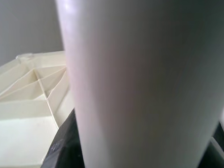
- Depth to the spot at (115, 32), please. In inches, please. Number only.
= 1.7
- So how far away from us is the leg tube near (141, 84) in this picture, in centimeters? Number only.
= 4.6
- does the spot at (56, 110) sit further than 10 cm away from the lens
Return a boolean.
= True
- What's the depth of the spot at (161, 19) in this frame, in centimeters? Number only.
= 4.0
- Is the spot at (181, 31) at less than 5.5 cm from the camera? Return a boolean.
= True
